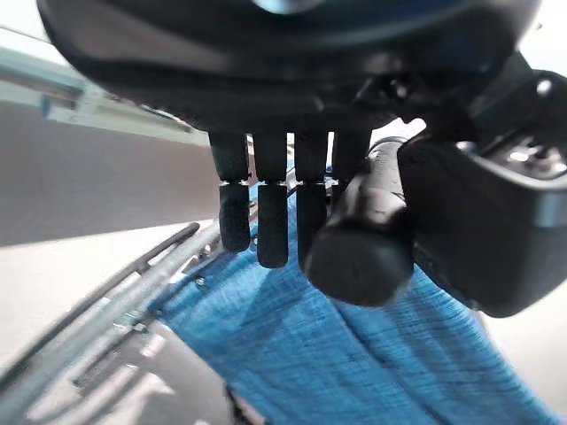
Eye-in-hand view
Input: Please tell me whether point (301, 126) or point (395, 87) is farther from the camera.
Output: point (301, 126)
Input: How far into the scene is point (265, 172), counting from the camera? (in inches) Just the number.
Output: 4.5
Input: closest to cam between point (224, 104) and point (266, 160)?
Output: point (224, 104)
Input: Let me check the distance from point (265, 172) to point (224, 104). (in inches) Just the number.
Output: 2.1
